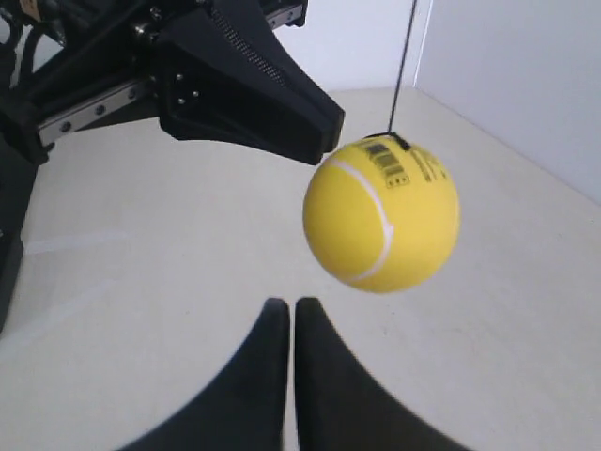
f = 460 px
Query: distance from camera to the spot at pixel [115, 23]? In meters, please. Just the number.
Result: 0.167
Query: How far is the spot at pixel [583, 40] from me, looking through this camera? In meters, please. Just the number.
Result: 0.602
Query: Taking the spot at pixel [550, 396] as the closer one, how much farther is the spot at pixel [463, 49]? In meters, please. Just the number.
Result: 0.458
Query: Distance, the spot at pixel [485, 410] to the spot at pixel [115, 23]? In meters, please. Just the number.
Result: 0.345
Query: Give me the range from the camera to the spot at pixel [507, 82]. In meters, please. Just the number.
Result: 0.733
